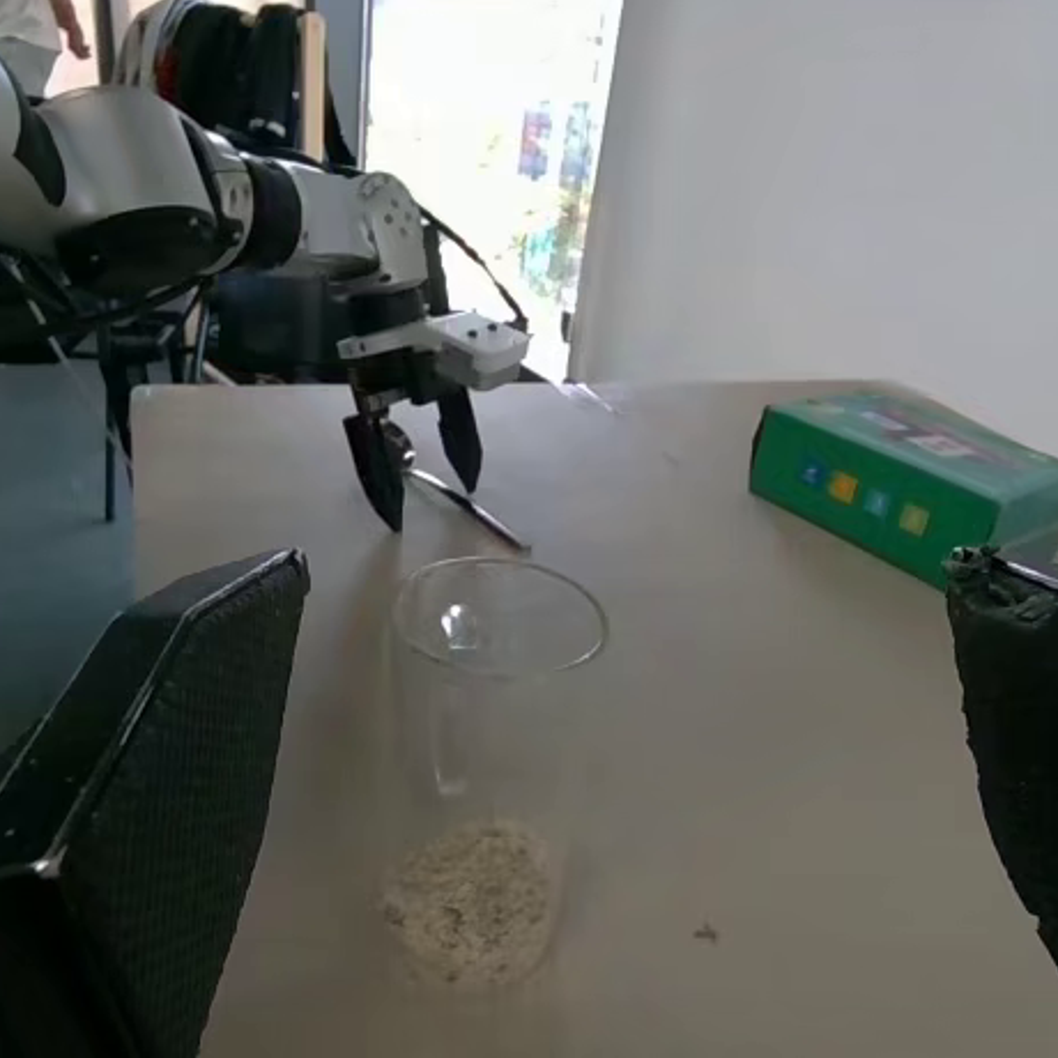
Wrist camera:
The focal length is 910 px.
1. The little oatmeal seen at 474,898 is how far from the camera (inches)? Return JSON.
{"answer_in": 12.5}
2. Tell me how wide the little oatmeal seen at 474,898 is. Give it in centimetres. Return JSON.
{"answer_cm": 6.2}
